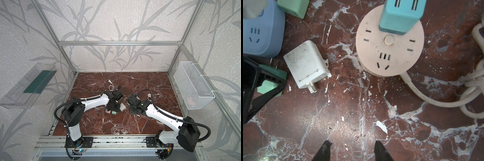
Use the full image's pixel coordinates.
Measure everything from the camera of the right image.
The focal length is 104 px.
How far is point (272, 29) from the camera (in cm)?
17.3
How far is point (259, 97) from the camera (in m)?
0.146
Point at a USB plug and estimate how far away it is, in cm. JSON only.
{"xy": [402, 13], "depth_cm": 11.2}
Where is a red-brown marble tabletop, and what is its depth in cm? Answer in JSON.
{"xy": [351, 121], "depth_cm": 19.8}
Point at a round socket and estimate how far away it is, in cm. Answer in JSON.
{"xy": [373, 45], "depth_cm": 15.9}
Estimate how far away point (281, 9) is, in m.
0.184
